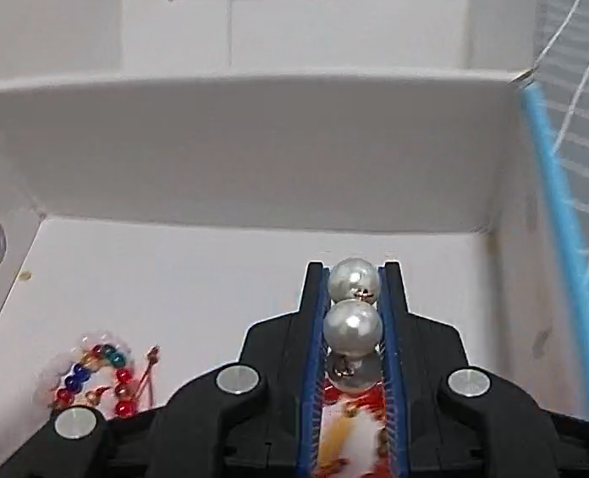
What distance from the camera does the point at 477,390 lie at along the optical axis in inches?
2.96

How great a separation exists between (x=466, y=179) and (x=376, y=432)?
146 millimetres

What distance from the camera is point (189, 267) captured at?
330 mm

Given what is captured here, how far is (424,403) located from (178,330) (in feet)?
0.802

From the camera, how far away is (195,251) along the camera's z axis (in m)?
0.337

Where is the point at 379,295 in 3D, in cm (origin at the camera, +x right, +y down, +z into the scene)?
(2.0, 1.4, 12.1)

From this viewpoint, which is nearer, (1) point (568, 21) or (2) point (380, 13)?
(2) point (380, 13)

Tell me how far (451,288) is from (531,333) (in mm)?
86

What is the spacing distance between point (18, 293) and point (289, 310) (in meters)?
0.195

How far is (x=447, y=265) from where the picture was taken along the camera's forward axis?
1.000 ft

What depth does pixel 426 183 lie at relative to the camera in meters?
0.284

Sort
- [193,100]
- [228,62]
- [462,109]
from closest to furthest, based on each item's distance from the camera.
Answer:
[462,109] < [193,100] < [228,62]

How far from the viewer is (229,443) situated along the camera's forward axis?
72mm

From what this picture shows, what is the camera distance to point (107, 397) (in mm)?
277

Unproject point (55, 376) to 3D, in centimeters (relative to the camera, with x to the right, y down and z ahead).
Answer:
(-14.8, 8.9, 29.1)

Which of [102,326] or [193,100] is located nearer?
[193,100]

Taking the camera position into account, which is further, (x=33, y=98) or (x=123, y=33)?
(x=123, y=33)

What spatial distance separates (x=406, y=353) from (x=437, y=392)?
1.3cm

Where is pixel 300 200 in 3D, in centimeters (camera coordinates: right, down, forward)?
(0.4, -2.3, 31.2)

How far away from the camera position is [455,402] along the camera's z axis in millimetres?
73

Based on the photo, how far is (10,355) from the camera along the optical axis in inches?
11.94

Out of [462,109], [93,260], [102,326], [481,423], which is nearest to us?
[481,423]

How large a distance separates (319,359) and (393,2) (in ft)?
1.357
